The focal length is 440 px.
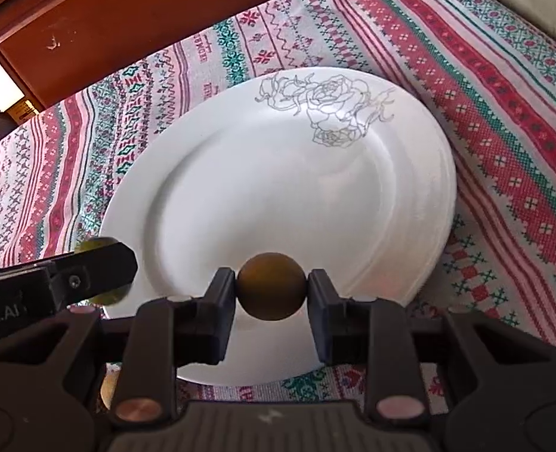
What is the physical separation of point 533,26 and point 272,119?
0.192m

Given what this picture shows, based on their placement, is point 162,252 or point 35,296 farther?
point 162,252

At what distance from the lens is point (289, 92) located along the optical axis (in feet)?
0.922

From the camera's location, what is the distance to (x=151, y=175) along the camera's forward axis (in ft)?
0.928

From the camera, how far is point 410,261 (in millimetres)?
185

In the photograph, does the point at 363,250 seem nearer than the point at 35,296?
No

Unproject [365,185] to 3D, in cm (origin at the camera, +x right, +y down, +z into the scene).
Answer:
(4.6, -2.1, 22.6)

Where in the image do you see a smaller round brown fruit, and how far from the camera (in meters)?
(272, 287), 0.141 meters

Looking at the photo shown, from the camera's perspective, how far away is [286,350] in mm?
183

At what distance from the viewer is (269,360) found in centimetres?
18.2

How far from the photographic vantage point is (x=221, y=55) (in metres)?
0.355

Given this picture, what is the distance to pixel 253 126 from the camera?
0.284 meters

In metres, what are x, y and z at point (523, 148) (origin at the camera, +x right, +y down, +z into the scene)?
(0.124, -0.036, 0.198)

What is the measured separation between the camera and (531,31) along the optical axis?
23.5 cm

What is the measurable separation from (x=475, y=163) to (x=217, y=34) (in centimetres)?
25.9

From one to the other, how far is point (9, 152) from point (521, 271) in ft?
1.487

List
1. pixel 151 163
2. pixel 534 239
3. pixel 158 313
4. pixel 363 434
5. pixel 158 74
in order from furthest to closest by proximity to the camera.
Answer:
pixel 158 74 > pixel 151 163 > pixel 534 239 > pixel 158 313 > pixel 363 434

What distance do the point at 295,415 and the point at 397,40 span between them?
0.289m
